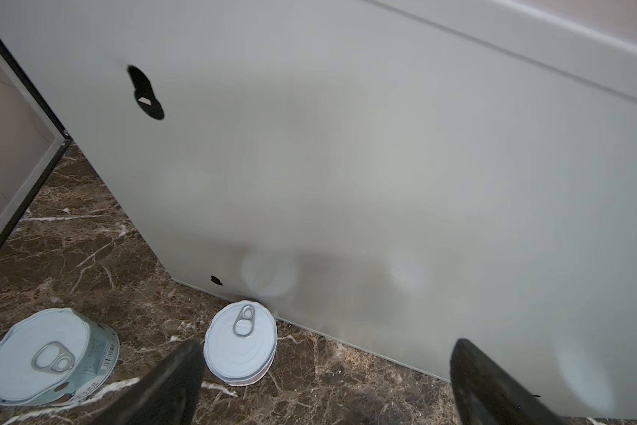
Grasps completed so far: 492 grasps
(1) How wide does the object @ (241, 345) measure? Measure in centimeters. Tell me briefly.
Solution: Somewhere near 7.5 cm.
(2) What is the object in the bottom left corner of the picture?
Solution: It is a can with a pull-tab lid.
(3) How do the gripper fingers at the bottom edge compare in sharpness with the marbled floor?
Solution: The gripper fingers look blurry, while the marbled floor is sharper.
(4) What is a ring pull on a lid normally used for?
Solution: It is used to open the container by hand without a tool.
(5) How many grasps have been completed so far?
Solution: 492 grasps
